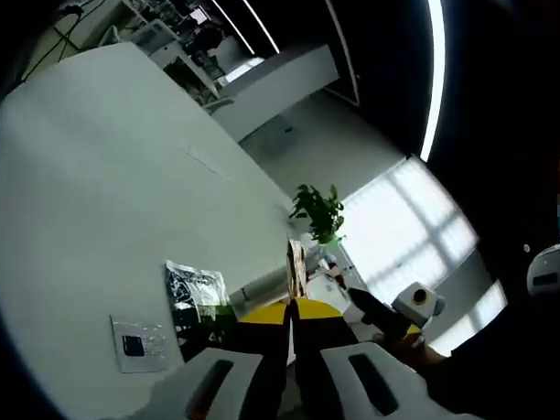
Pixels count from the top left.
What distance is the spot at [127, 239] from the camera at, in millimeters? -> I'd say 192 mm.
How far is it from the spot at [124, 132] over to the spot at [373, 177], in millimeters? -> About 2890 mm apart.
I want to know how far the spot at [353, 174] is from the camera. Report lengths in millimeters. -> Looks like 2730 mm.
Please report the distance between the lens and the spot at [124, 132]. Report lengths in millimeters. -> Its depth is about 272 mm.
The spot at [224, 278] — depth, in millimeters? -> Roughly 334 mm from the viewpoint.
